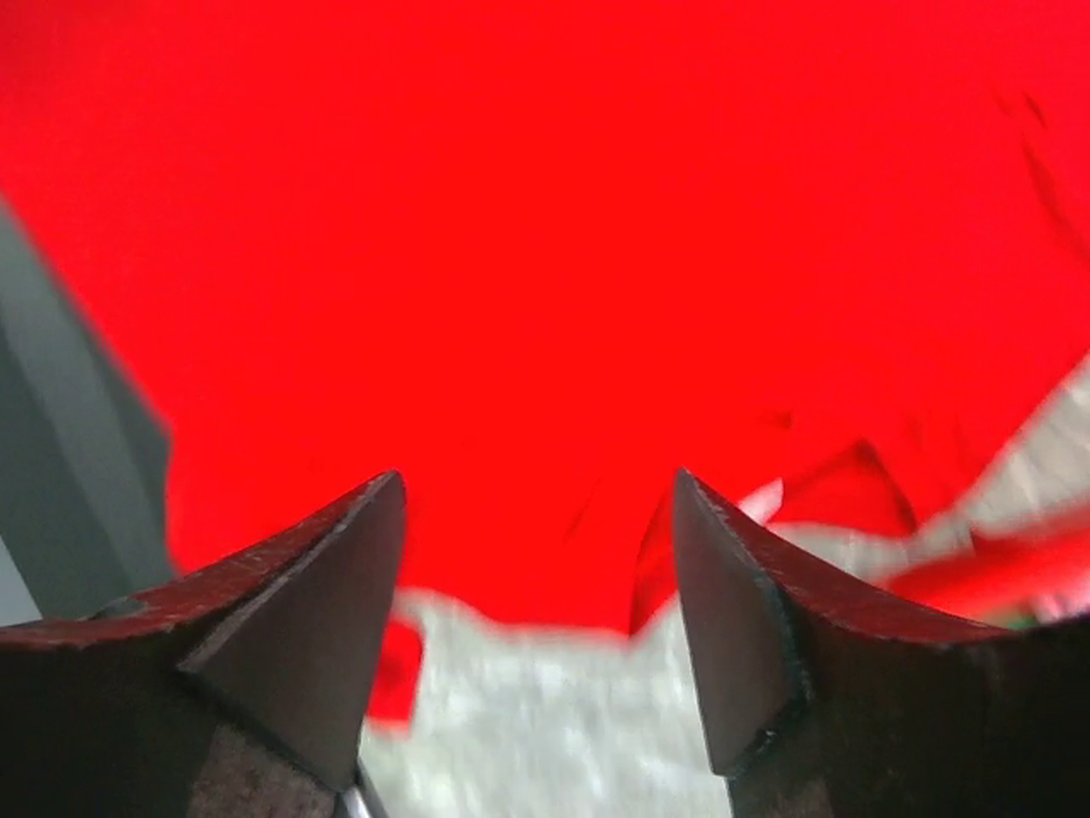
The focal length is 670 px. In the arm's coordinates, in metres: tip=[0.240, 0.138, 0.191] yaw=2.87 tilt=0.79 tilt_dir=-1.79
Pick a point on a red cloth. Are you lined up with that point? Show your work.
Red cloth: pixel (535, 256)
Spot straight below the gripper: (574, 411)
Offset right in the image ≈ -0.019 m
Offset up in the image ≈ 0.075 m
Image right, in the arm's axes = (cos(yaw), sin(yaw)) = (cos(2.87), sin(2.87)) = (-0.963, 0.268)
Image up, in the arm's axes = (-sin(yaw), cos(yaw)) = (-0.268, -0.963)
Move = offset right × image right + offset up × image up = -0.019 × (-0.963, 0.268) + 0.075 × (-0.268, -0.963) = (-0.002, -0.077) m
Goal = tip + move = (0.240, 0.138) + (-0.002, -0.077) = (0.238, 0.061) m
Distance to move = √((-0.002)² + (-0.077)²) = 0.077 m
Lined up (within 0.02 m)? 0.077 ≥ 0.02, so no
